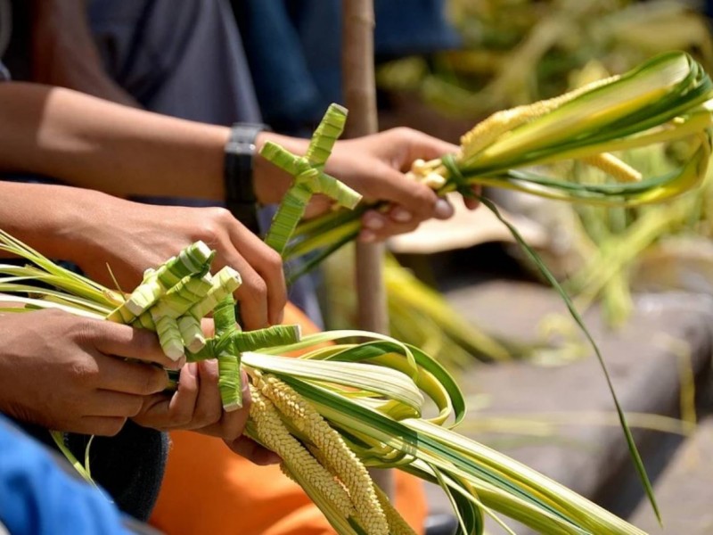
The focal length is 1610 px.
Input: what depth is the black wristwatch @ x=241, y=173 at
Answer in cm. Reply in plain English.
Output: Seen from the camera, the black wristwatch @ x=241, y=173 lies at a depth of 93.8cm.
Input: what depth is the surface at x=180, y=382 at
Answer in cm. Reply in plain English.
Output: Seen from the camera, the surface at x=180, y=382 lies at a depth of 76.1cm.
Input: what depth is the surface at x=208, y=392 at
Answer in cm. Reply in plain English.
Output: Seen from the camera, the surface at x=208, y=392 lies at a depth of 76.1cm.
